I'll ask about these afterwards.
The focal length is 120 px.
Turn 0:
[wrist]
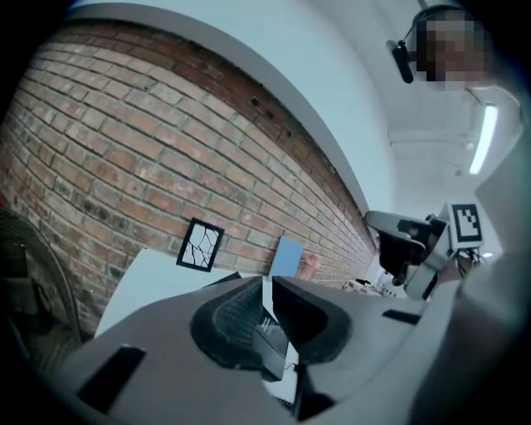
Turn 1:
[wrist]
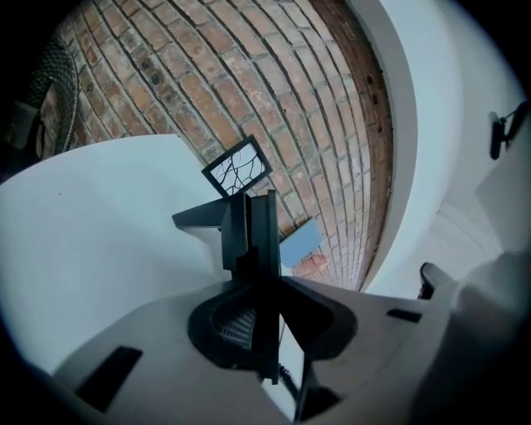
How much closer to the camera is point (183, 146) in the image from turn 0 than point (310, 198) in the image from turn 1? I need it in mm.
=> 130 mm
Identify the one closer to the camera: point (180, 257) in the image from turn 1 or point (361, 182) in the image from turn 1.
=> point (180, 257) in the image from turn 1
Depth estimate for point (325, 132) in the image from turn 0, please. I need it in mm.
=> 447 mm
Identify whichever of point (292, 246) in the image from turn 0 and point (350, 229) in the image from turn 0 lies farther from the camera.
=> point (350, 229) in the image from turn 0
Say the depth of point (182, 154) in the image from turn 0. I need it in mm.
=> 307 mm
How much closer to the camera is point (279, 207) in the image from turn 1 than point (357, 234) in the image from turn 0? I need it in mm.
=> 683 mm
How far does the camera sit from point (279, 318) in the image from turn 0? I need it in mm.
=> 90 mm
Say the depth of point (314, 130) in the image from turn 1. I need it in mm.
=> 308 mm
